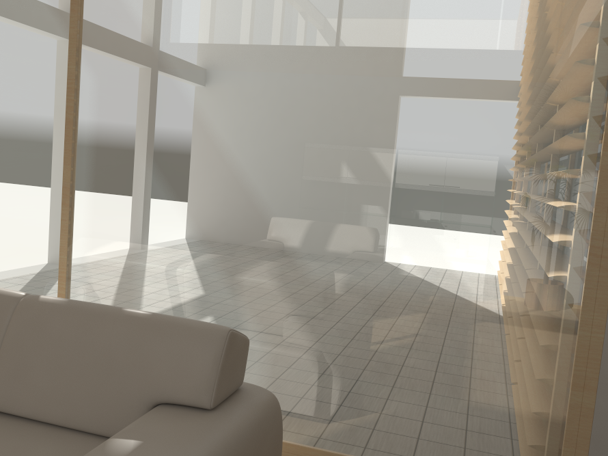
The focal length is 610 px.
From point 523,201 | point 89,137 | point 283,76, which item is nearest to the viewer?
point 523,201

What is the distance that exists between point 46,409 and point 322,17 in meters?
1.98

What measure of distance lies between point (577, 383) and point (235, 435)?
1.48 metres

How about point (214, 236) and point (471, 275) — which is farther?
point (214, 236)

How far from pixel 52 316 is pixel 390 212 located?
1.46 meters

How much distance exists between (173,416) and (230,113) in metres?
1.48

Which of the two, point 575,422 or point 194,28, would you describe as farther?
point 194,28

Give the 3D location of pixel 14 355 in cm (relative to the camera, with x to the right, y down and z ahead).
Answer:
(-109, 48, 227)

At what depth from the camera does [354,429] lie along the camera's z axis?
2840 millimetres

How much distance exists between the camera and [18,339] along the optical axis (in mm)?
2282

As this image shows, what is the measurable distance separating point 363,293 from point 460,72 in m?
1.06

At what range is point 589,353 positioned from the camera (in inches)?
99.3

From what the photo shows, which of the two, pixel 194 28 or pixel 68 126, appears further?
pixel 68 126

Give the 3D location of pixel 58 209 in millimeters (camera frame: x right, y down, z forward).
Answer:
(-1324, -99, 3258)

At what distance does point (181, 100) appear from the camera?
2978 millimetres

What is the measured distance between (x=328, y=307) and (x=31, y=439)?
1.35 meters

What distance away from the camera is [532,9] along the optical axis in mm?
2494

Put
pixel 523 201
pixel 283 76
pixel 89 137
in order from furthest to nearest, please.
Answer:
pixel 89 137 → pixel 283 76 → pixel 523 201

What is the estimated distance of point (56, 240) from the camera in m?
3.28

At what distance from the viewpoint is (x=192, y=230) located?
9.88ft

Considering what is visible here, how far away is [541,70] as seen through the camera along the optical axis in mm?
2501

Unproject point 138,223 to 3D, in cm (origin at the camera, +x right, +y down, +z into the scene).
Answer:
(-85, -2, 309)

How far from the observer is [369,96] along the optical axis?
2.71 m
